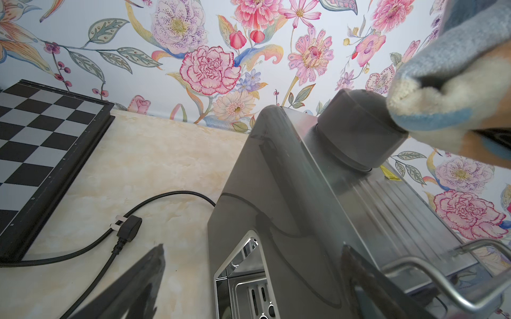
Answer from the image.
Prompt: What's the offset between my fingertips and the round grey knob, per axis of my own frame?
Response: It's 85 mm right, 39 mm up and 78 mm forward.

